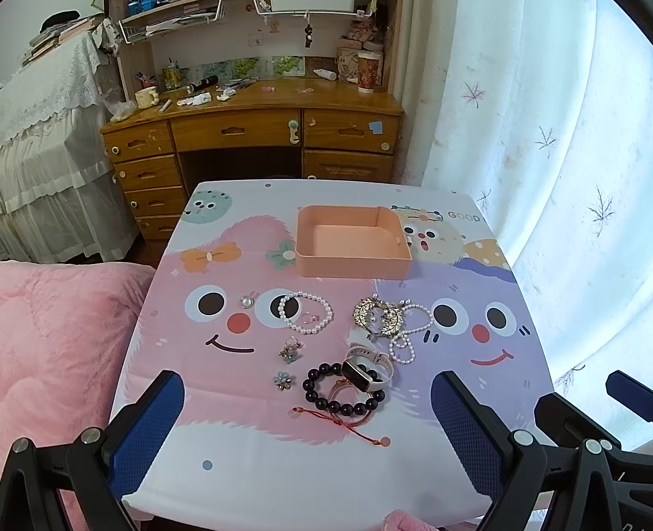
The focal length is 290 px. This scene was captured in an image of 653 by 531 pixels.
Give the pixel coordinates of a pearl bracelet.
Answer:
(306, 313)

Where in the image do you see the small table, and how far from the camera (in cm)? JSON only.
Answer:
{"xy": [306, 483], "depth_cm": 26.2}

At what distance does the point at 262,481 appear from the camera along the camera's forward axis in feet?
0.851

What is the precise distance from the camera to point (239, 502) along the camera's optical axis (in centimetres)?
23.9

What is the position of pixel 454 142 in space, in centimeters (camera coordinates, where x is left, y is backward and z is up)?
(-31.7, -63.2, 30.6)

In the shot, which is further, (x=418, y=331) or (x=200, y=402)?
(x=418, y=331)

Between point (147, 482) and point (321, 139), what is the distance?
1050mm

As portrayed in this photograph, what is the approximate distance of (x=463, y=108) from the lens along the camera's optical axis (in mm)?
567

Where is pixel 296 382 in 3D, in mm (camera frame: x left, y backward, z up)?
(36, -347, -147)

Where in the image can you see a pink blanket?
(19, 373)

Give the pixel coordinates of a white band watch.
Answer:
(368, 366)

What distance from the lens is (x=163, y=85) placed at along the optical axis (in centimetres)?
113.2

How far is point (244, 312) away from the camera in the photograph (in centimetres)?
41.2

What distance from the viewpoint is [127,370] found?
0.330 m

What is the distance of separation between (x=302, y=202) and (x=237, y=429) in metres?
0.442

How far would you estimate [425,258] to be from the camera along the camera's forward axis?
508mm

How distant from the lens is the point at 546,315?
0.395 m

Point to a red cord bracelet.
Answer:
(344, 423)

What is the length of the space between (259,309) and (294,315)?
51 millimetres

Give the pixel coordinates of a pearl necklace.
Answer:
[402, 338]

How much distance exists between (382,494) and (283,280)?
338 mm

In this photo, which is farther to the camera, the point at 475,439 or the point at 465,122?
the point at 465,122

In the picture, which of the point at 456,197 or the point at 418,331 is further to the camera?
the point at 456,197
